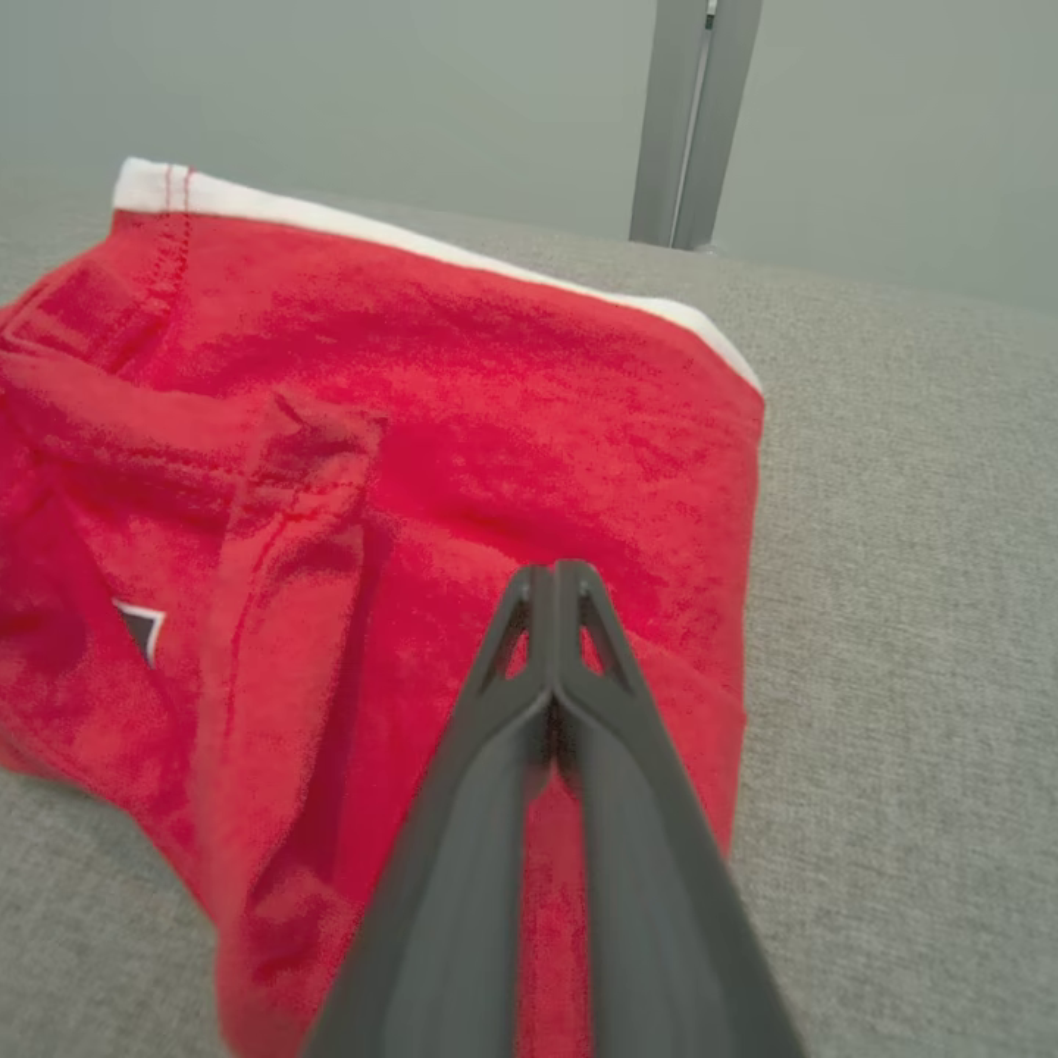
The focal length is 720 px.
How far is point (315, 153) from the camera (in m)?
0.63
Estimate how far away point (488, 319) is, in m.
0.14
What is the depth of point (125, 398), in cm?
12.7
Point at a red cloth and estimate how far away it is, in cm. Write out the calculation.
Position in the image: (166, 406)
Edges: (105, 798), (648, 301)
Apparent size = sqrt((648 - 105)^2 + (798 - 301)^2) = 736 px
Real size: about 13.3 cm
Distance = focal length * real size / apparent size = 720 * 13.3 / 736 = 13.0 cm
